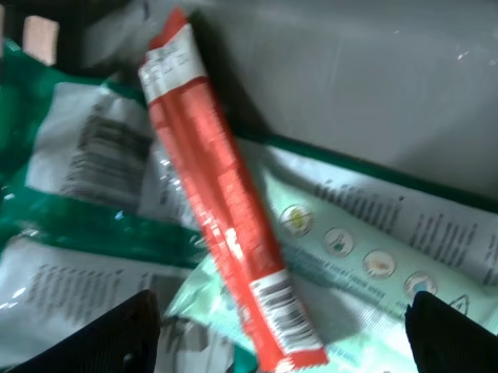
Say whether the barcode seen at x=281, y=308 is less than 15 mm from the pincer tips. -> nope
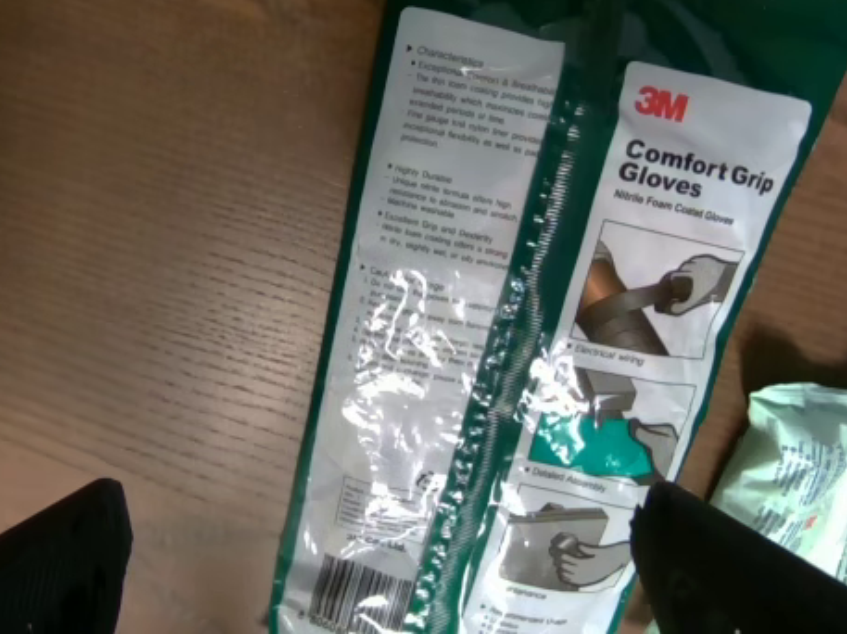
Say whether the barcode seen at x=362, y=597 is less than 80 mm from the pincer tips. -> nope
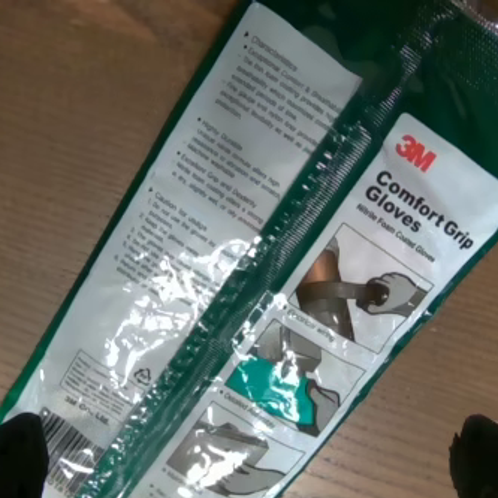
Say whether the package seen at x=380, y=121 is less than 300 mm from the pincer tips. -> yep
